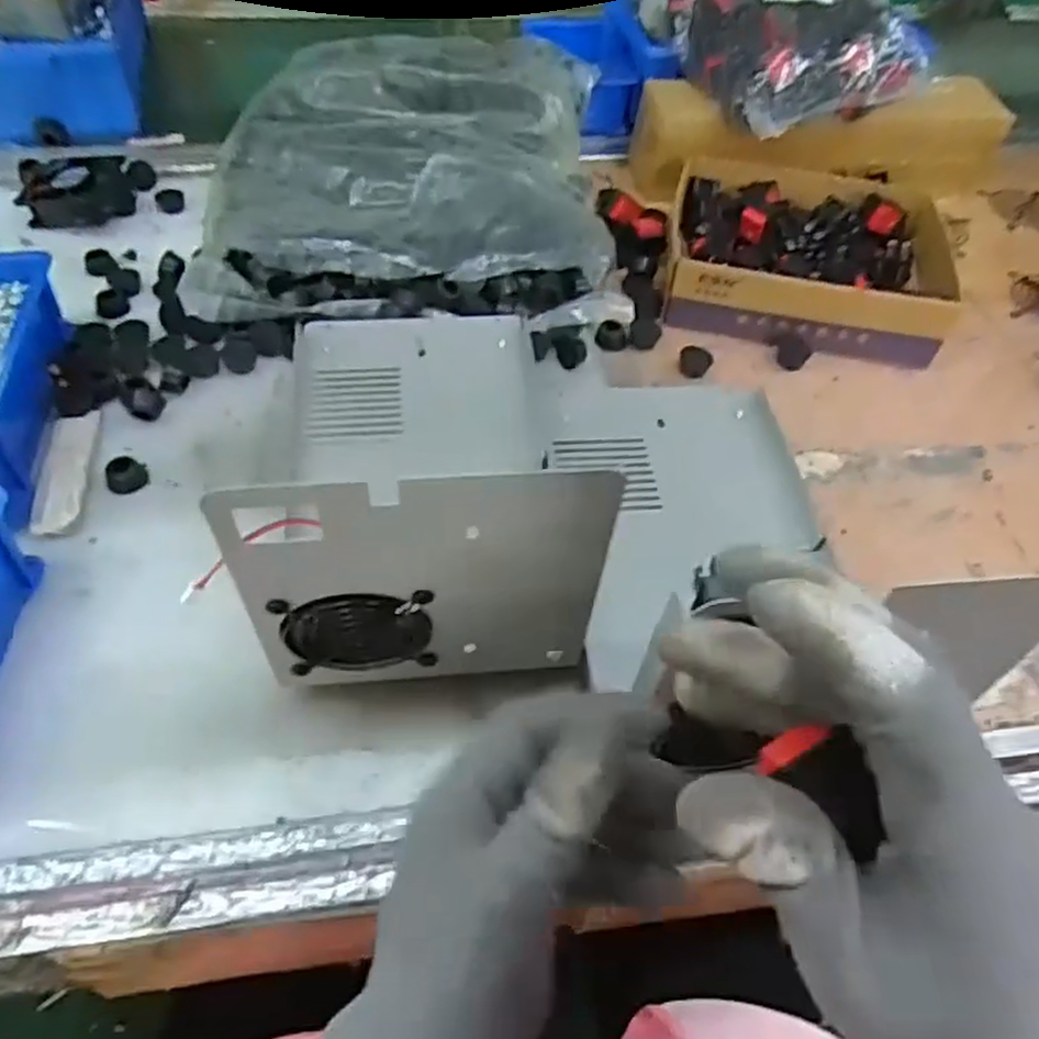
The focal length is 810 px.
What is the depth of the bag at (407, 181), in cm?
66.5
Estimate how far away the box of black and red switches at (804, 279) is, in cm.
65.4
